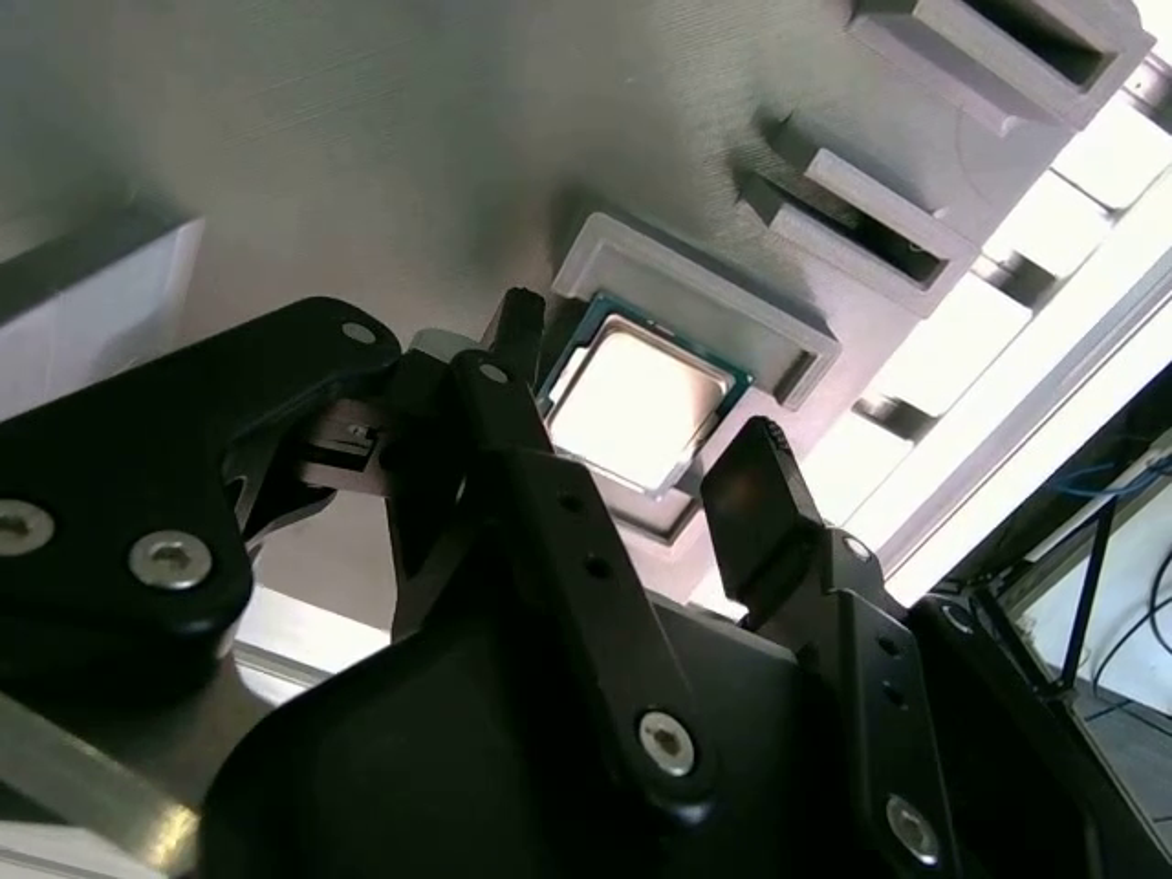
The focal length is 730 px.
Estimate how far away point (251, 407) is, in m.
0.084
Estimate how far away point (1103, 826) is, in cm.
8.2
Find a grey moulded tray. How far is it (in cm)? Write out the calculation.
Position in the image: (788, 352)
Opposite edges: (571, 244), (826, 371)
Span in pixels = sqrt((826 - 571)^2 + (371 - 244)^2) = 285 px
Physical span: about 5.7 cm
Distance from the camera = focal length * physical span / span in pixels = 730 * 5.7 / 285 = 14.6 cm
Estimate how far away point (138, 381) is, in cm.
8.0
